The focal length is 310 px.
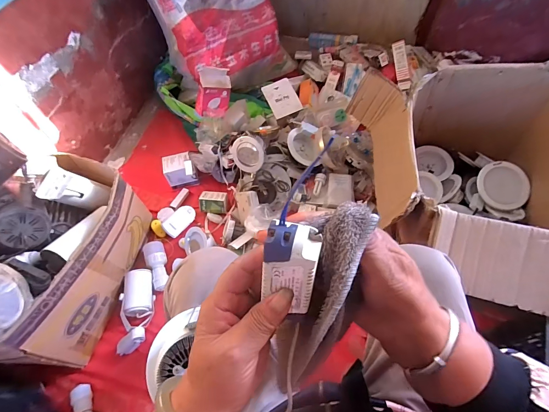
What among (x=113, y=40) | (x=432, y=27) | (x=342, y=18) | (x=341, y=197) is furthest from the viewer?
(x=342, y=18)

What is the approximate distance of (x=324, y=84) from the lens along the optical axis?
122.3cm

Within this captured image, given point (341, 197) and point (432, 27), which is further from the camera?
point (432, 27)

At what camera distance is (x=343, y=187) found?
3.117 ft

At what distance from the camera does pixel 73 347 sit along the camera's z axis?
0.746 metres

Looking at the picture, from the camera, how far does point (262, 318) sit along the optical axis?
0.724 feet

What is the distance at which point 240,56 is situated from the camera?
1.097m

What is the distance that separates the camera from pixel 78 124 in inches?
39.08

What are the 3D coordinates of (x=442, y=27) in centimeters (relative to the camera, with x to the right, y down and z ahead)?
(70.0, -74.4, 128.3)

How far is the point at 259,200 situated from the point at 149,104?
0.748 m

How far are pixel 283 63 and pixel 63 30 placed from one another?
77.7 cm

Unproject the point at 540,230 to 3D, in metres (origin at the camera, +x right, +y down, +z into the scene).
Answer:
(0.469, 0.044, 0.541)

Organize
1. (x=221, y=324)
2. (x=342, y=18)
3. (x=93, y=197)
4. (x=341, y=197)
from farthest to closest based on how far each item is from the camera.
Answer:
(x=342, y=18), (x=341, y=197), (x=93, y=197), (x=221, y=324)

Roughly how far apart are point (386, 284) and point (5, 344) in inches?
28.47

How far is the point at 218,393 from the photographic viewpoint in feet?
0.684

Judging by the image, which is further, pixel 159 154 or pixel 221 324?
pixel 159 154

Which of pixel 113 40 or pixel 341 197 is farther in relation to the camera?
pixel 113 40

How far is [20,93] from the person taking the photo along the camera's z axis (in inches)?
31.44

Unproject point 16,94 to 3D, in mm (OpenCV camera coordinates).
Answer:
(-664, -286, 790)

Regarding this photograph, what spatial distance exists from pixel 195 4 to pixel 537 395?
1.187 meters

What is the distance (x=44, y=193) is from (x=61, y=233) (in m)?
0.136

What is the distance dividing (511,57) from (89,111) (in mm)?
1704

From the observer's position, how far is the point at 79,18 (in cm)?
92.3
